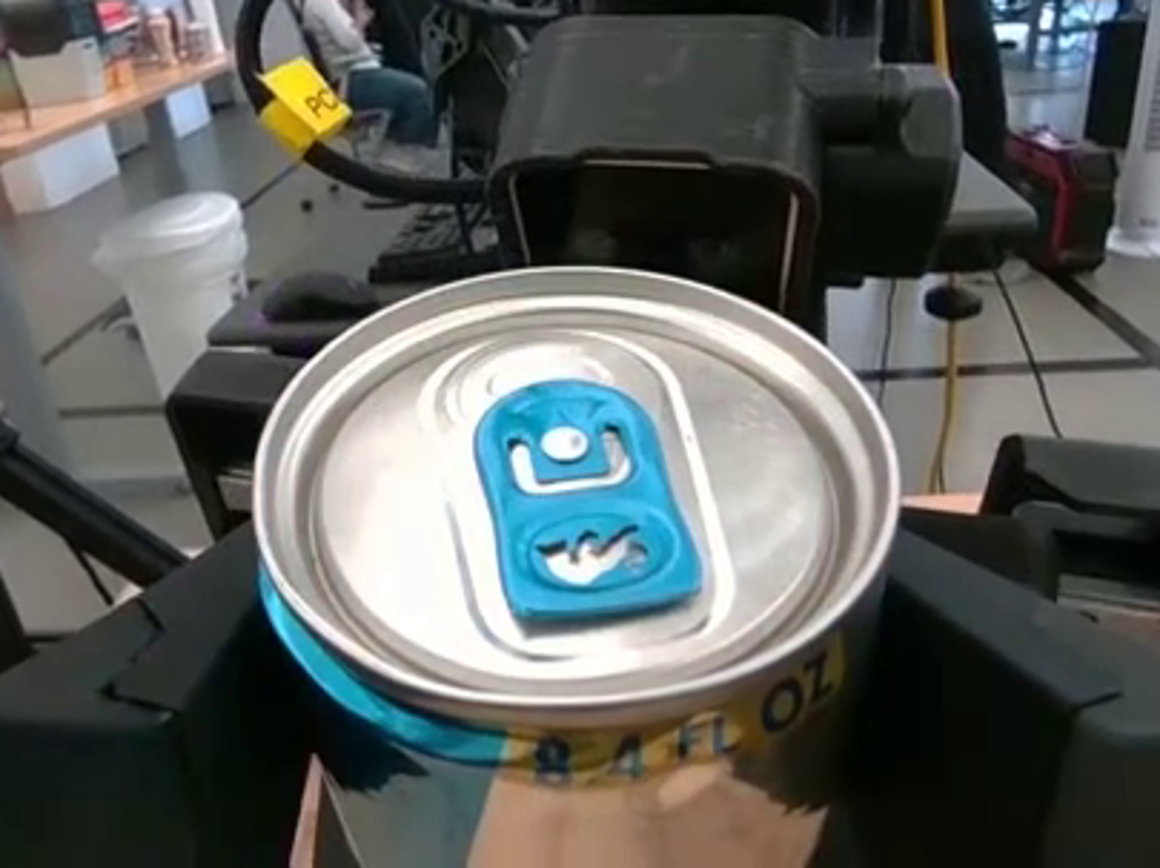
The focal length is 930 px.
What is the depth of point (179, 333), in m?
2.606
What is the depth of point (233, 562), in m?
0.082
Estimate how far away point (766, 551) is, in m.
0.071
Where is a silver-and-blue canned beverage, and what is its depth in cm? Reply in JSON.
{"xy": [577, 465], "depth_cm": 7.6}
